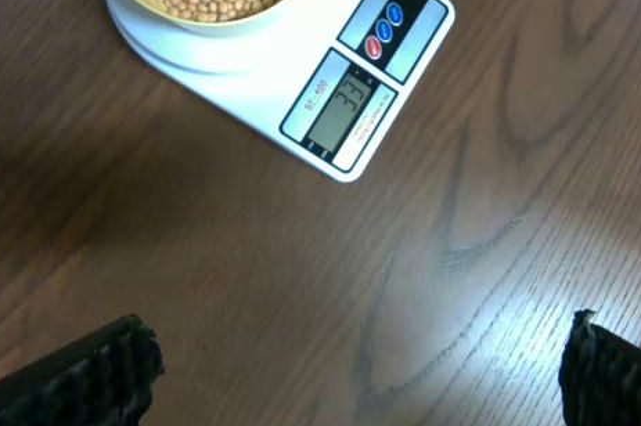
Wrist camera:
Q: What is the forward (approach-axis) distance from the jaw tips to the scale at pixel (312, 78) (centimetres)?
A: 23.0 centimetres.
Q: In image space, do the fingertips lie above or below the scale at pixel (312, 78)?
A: Below.
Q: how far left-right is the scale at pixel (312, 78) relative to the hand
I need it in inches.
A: 1.3 inches to the left.
